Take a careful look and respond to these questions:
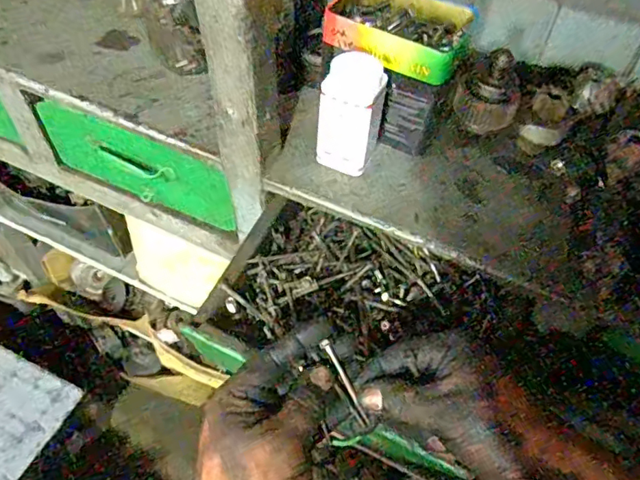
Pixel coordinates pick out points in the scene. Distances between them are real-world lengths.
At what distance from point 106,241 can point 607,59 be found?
0.790 m

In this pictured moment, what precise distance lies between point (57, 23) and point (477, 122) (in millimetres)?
506

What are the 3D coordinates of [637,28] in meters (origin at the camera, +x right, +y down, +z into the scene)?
(0.318, -0.212, 0.493)

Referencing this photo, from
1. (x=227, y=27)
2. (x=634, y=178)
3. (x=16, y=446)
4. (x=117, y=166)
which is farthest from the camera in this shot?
(x=16, y=446)

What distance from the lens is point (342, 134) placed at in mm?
469

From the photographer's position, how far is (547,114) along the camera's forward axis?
0.493m

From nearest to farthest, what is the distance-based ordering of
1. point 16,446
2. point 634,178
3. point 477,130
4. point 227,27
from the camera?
point 227,27
point 634,178
point 477,130
point 16,446

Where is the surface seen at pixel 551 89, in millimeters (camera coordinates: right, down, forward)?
(227, -147, 490)

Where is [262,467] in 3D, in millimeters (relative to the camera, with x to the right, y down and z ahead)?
(-32, 130, 307)

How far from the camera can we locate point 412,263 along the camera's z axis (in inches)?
19.28

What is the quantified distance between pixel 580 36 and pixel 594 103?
0.244ft

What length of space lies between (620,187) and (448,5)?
0.233 meters

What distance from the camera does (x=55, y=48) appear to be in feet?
1.966

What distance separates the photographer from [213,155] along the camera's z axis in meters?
0.511

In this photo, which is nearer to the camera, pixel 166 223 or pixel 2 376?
pixel 166 223

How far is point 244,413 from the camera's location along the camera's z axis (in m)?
0.328

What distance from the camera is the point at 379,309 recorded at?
473 mm

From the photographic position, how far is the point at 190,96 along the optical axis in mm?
550

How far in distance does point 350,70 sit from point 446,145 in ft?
0.447

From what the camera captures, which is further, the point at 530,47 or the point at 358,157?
the point at 530,47

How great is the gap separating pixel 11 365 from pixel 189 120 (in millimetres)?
818

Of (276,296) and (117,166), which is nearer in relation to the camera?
(276,296)

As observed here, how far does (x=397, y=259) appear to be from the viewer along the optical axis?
1.606 ft
